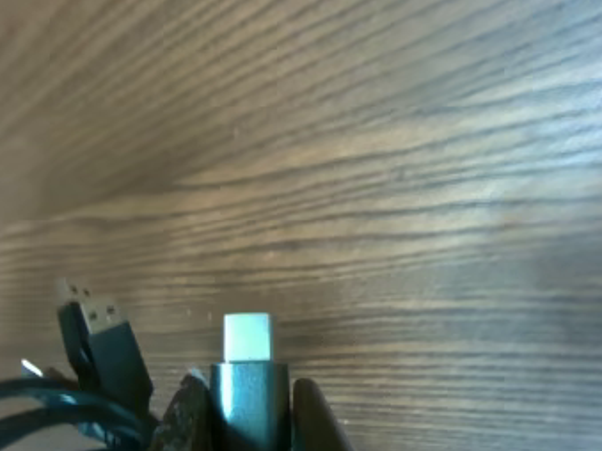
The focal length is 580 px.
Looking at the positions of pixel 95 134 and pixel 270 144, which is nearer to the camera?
pixel 270 144

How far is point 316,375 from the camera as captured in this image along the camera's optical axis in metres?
0.250

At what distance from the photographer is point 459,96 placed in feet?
0.673

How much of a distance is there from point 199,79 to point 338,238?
0.100 meters

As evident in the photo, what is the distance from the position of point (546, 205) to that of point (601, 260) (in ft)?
0.078

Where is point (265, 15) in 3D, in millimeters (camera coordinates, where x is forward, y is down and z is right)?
(241, -90, -15)

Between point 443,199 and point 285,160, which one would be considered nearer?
point 443,199

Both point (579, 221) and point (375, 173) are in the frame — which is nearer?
point (579, 221)

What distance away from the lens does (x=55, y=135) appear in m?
0.321

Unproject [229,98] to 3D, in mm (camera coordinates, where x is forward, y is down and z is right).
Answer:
(256, -57, -32)

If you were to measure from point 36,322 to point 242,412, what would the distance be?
0.314 m

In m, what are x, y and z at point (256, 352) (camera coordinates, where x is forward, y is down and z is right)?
(0.084, 0.018, -0.006)

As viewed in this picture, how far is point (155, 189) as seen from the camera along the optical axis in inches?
11.24

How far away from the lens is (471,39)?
0.658 feet

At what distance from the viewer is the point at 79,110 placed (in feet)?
1.011

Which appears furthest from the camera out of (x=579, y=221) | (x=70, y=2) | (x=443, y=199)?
(x=70, y=2)

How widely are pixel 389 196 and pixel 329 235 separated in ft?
0.102

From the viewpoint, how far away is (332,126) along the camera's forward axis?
231 millimetres

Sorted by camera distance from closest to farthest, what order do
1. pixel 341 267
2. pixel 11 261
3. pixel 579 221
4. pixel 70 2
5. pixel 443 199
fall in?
pixel 579 221, pixel 443 199, pixel 341 267, pixel 70 2, pixel 11 261

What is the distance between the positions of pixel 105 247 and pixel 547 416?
0.224 m

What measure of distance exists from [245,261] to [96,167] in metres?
0.108

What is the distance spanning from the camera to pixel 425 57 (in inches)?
8.24

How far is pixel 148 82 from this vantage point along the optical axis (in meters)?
0.280
